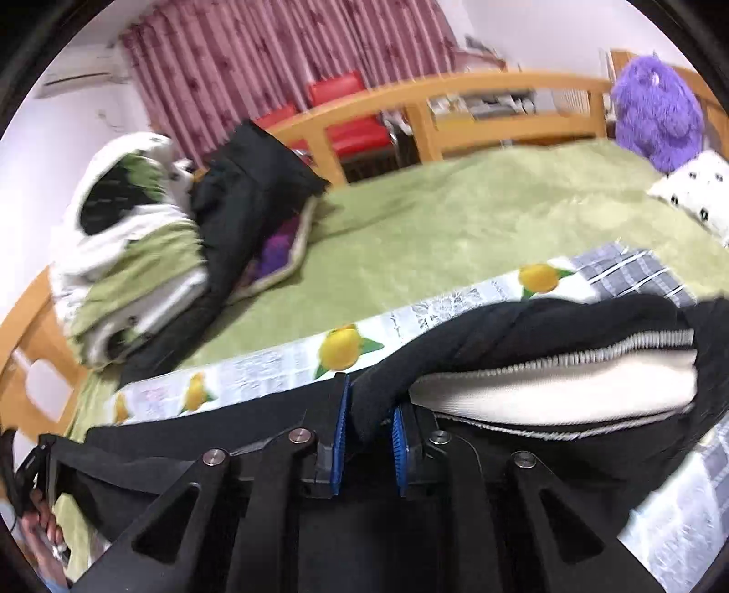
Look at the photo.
* **range to point (552, 204) (millimeters):** 422
* **z offset point (454, 104) from point (421, 274) (millimeters):** 718
* **green bedspread position in the image:** (455, 219)
